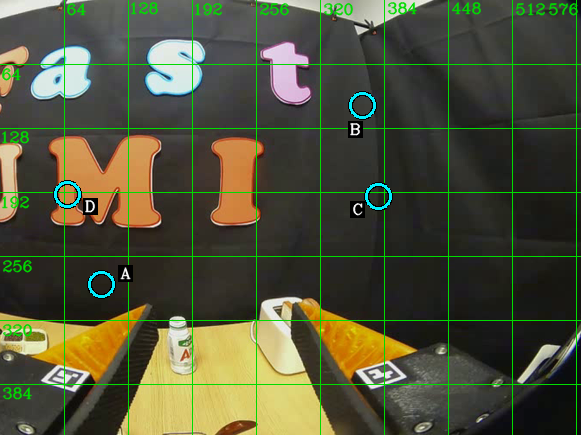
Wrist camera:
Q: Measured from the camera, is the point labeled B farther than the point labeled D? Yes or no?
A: Yes.
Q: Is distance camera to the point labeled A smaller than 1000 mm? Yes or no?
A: Yes.
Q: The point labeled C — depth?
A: 1097 mm.
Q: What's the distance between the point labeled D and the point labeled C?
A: 1122 mm.
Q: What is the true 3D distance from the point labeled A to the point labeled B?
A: 1248 mm.
